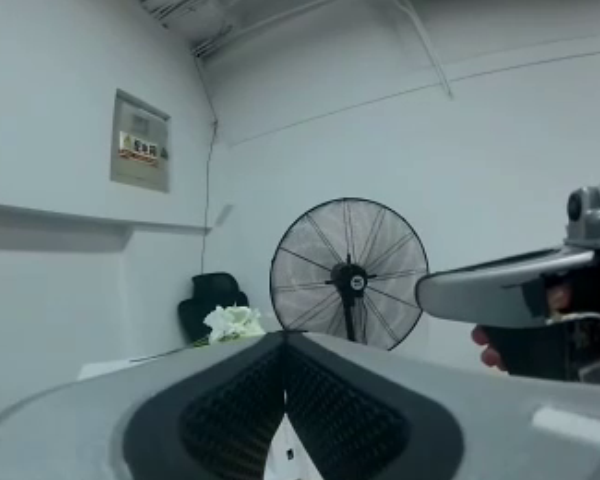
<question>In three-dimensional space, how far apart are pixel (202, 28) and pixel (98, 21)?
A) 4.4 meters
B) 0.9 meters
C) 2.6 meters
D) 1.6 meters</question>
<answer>B) 0.9 meters</answer>
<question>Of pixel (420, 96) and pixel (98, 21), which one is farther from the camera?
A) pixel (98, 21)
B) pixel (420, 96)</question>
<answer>B) pixel (420, 96)</answer>
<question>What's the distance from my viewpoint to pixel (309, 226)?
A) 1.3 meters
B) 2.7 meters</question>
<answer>A) 1.3 meters</answer>
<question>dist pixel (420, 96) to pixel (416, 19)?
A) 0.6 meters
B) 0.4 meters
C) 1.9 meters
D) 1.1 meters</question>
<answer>A) 0.6 meters</answer>
